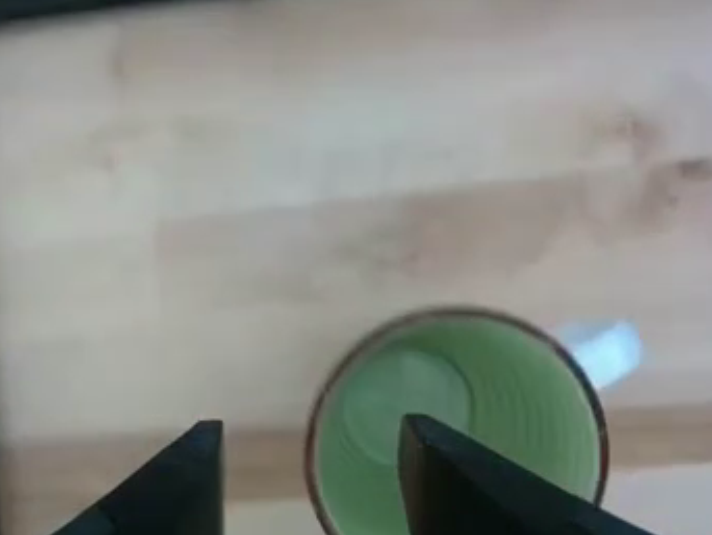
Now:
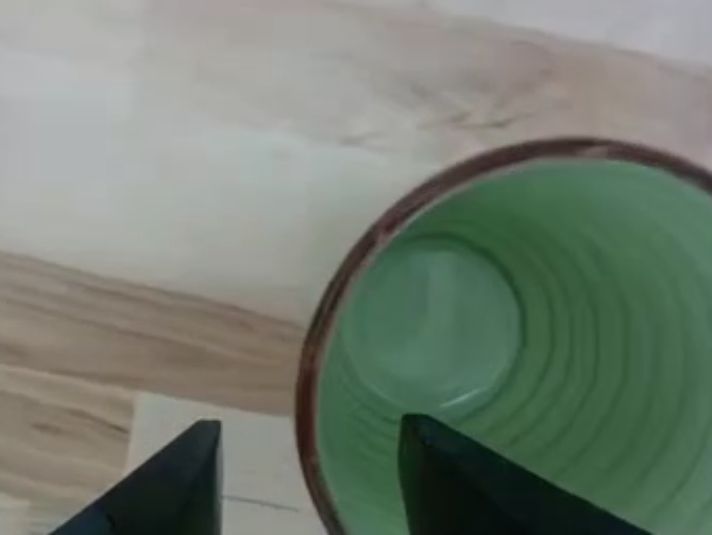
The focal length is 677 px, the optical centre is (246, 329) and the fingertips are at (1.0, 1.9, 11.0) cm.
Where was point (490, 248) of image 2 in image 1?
[429, 344]
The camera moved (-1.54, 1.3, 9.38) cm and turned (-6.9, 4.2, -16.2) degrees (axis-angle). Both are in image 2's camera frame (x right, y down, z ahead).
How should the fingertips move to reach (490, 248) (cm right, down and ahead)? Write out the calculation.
In image 1: (429, 344)
Lens distortion: small
Corrected for the turn = (429, 344) rotated by (6.9, -4.2, 16.2) degrees = (377, 307)
Shift in x = 377 - 490 = -113 px
Pixels from centre = 377 - 246 = 131 px
Depth = (focal length * move right - pixels from centre * move ahead) / shift = (677 * (-1.54) - 131 * 9.38) / (-113) = (-1042.58 - 1228.78) / (-113) = -2271.36 / (-113) = 20.1 cm
Right of the camera = (x - centre x) * depth / focal length = (490 - 246) * 20.1 / 677 = 7.2 cm
Down from the camera = (y - centre y) * depth / focal length = (248 - 329) * 20.1 / 677 = -2.4 cm
From the fingertips = (right, down, depth) - fingertips = (7.2, -2.4, 20.1) - (1.0, 1.9, 11.0) = (6.2, -4.3, 9.1) cm
Would closing now pinch that exact spot? no
